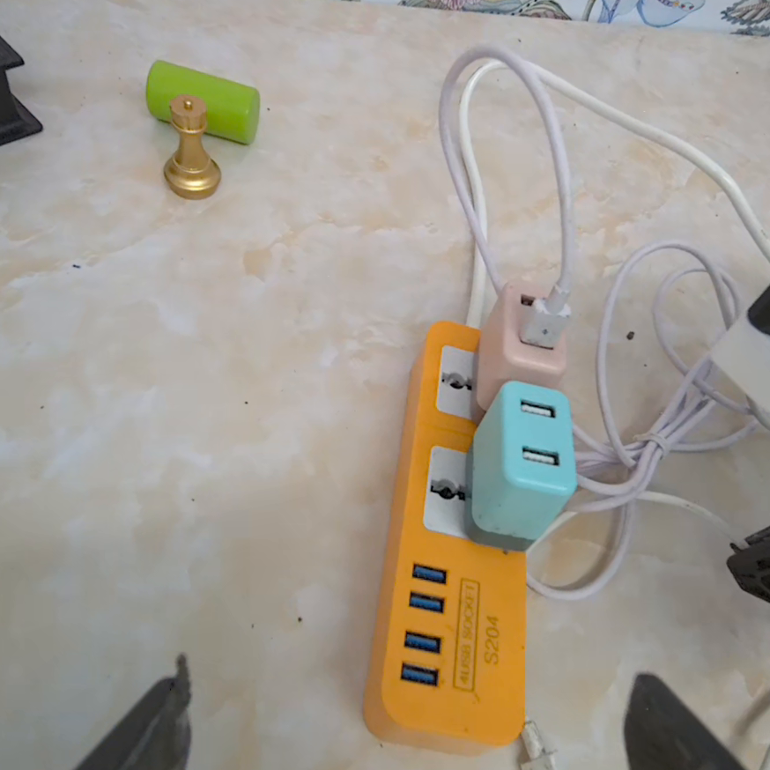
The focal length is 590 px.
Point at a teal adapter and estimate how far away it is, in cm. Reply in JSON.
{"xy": [521, 472], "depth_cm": 18.3}
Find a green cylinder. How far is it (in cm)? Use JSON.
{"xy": [234, 101], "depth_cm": 33.3}
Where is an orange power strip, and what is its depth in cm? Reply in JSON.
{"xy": [446, 678], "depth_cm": 19.1}
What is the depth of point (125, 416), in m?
0.25
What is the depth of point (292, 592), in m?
0.23
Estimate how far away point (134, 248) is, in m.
0.29
